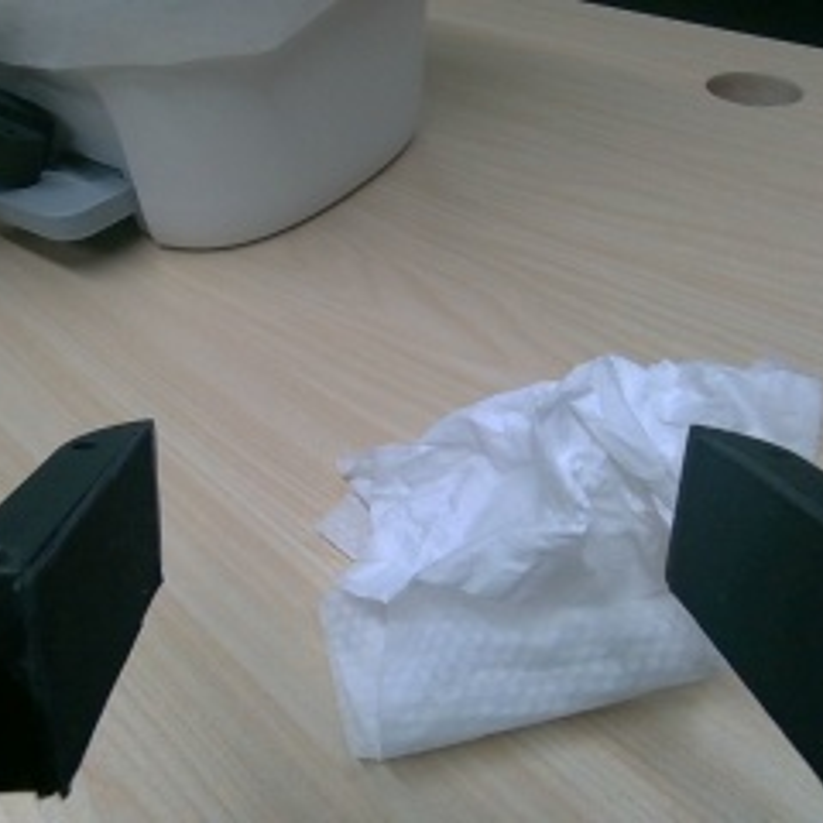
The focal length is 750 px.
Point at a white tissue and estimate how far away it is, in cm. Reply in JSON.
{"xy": [505, 622], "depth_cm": 16.0}
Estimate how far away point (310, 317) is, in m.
0.274
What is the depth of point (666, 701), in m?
0.165
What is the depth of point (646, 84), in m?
0.416
